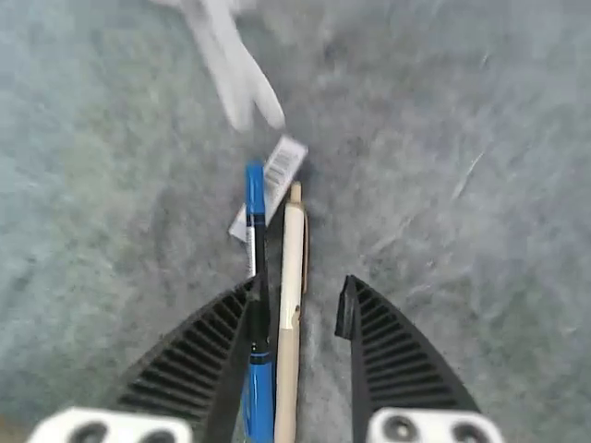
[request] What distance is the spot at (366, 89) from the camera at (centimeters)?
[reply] ~24.3 centimeters.
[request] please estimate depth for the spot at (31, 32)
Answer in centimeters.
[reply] ~25.3 centimeters.
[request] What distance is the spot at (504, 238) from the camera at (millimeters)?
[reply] ~225 millimeters.
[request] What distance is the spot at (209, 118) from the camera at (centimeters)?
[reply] ~24.1 centimeters.
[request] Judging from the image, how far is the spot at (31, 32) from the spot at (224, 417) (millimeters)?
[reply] ~271 millimeters.
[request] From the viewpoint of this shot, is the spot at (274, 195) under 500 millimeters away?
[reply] Yes.
